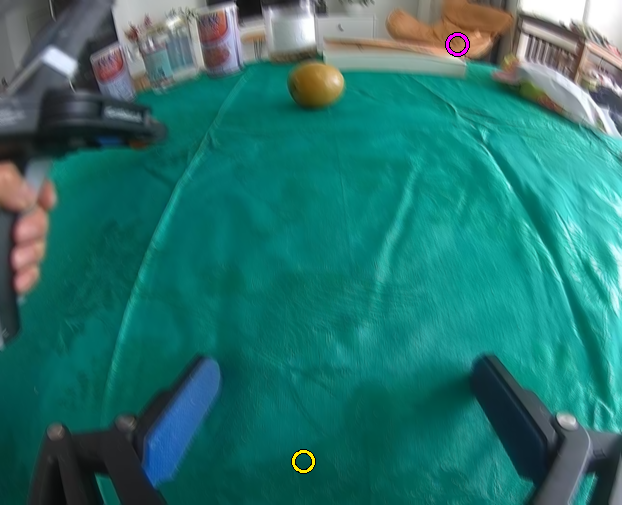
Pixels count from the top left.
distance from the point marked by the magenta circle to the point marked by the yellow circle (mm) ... 1852
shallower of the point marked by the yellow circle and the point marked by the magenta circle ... point marked by the yellow circle
